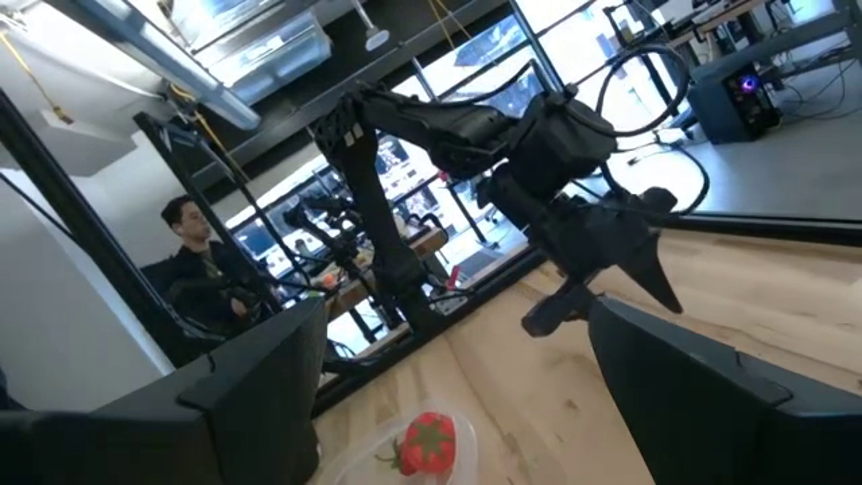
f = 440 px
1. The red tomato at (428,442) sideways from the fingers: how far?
Left by 1.1 centimetres
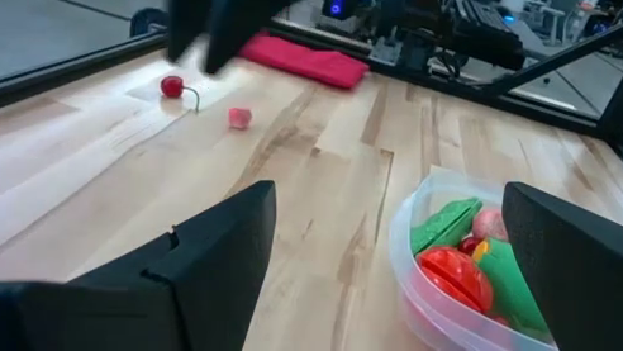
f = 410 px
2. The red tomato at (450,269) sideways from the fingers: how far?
Right by 5.1 centimetres
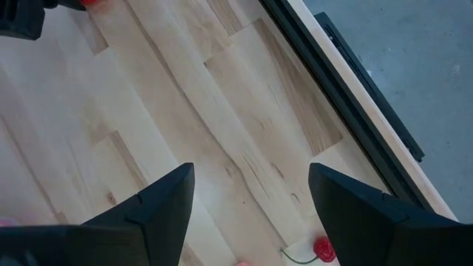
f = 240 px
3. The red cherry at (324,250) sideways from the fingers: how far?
Right by 8.6 centimetres
